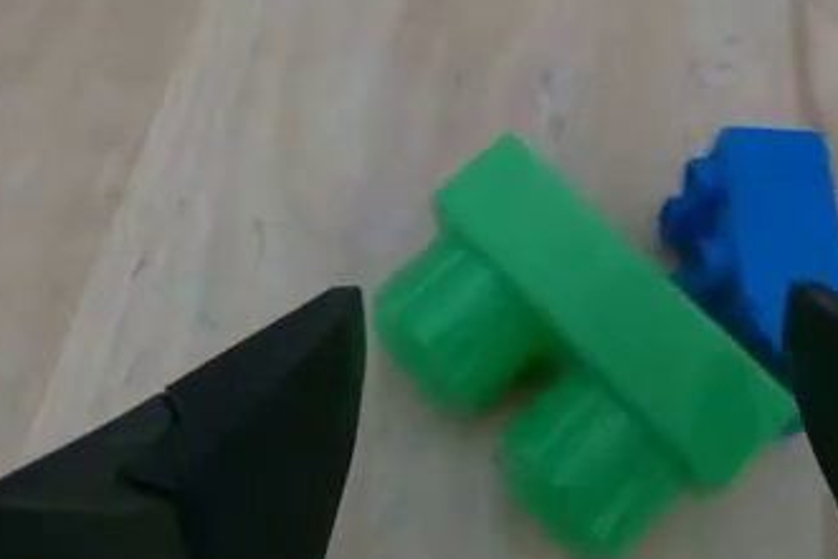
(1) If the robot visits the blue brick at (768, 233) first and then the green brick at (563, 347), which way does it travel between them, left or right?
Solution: left
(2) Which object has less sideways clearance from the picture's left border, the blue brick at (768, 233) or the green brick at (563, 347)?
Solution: the green brick
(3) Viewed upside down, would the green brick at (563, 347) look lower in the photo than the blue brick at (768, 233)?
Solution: no
